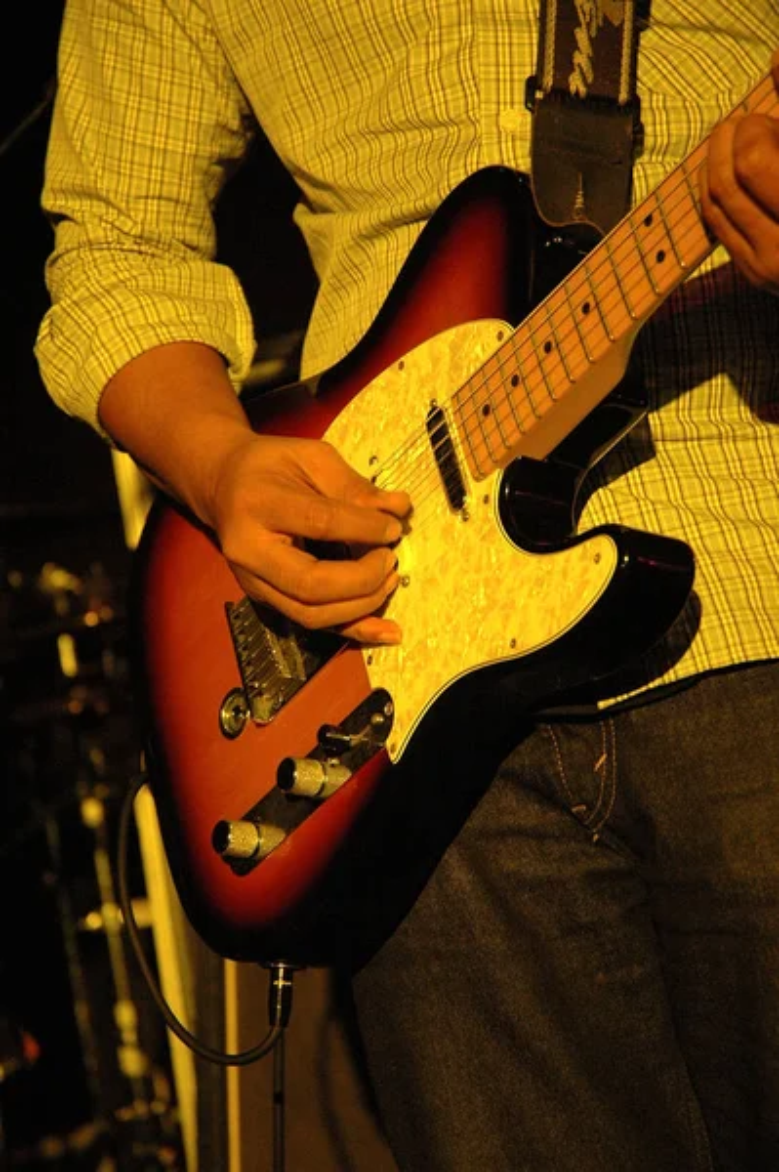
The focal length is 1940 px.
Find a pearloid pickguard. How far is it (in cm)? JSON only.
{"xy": [455, 551], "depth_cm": 124.8}
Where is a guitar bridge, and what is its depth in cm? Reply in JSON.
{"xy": [274, 657], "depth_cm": 136.7}
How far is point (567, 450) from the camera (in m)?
1.218
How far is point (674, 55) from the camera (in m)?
1.281
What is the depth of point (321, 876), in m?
1.283
